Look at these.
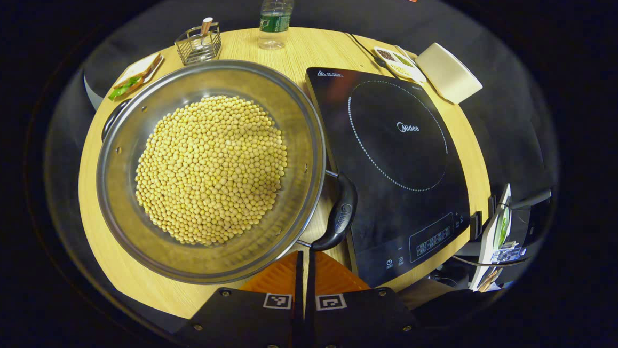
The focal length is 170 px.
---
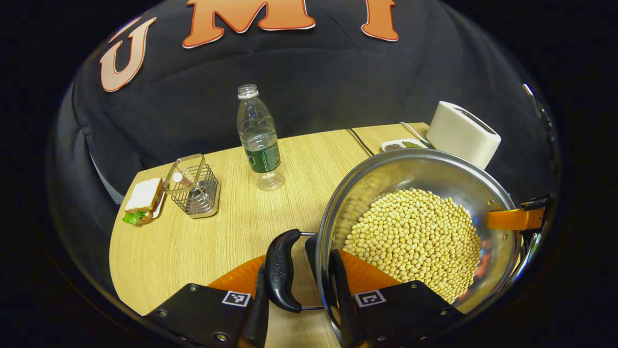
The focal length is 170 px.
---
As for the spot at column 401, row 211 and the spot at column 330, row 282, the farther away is the spot at column 401, row 211.
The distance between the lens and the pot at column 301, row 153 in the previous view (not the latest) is 17.7 centimetres.
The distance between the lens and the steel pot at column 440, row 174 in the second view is 19.7 centimetres.
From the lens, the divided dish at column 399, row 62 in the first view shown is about 33.3 centimetres away.
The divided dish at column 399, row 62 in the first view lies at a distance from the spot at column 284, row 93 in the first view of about 42.1 centimetres.
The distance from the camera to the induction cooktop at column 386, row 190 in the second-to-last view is 17.4 centimetres.
